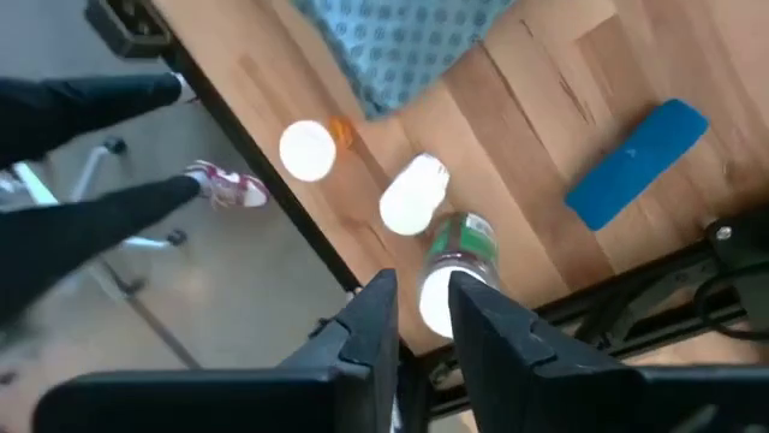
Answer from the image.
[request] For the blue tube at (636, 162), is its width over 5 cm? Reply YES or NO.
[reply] NO
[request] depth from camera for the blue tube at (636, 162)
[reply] Approx. 30 cm
